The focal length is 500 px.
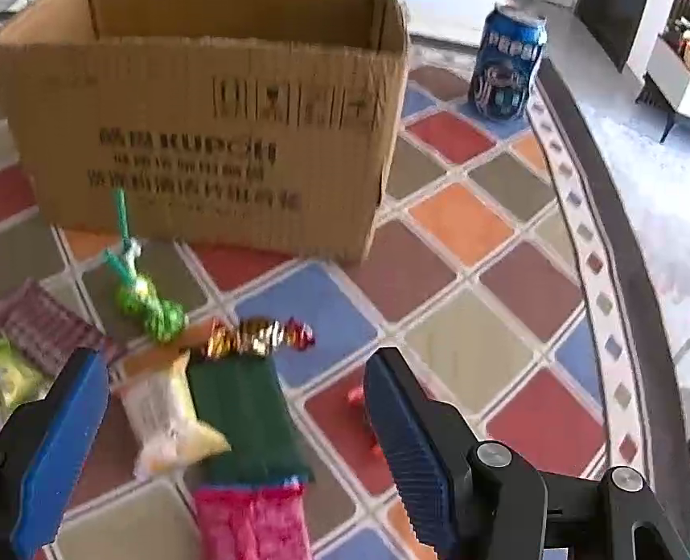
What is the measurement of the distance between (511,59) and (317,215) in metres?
0.26

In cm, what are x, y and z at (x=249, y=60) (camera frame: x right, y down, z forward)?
(-4.1, -10.0, 20.8)

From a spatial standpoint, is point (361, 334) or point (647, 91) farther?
point (647, 91)

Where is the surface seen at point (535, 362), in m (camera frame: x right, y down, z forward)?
(0.124, 0.054, 0.300)

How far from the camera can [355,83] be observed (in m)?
0.22

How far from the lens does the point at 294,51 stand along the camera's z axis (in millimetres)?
204

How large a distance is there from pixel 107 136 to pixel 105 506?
20.1 cm

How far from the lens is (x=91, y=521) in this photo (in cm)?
20.4

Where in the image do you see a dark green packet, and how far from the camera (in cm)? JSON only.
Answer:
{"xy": [249, 412], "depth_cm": 24.7}

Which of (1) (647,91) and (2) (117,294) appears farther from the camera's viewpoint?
(1) (647,91)

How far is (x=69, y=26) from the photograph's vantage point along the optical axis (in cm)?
28.1

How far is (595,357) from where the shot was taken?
1.008 ft

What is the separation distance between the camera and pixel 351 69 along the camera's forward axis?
21.2 cm

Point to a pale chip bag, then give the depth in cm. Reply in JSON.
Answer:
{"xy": [166, 416], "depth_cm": 21.9}

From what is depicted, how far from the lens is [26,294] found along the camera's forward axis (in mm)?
269

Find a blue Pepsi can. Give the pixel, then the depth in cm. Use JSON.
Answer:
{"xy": [508, 63], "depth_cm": 41.0}

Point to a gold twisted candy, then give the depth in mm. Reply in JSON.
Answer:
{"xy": [259, 337], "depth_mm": 255}

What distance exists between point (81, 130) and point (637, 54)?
2823 mm

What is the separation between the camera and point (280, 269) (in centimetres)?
31.9

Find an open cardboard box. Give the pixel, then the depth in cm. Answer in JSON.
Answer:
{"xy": [205, 119], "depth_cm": 23.4}

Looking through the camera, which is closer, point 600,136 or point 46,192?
point 46,192

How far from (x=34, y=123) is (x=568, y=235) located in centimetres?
39.1
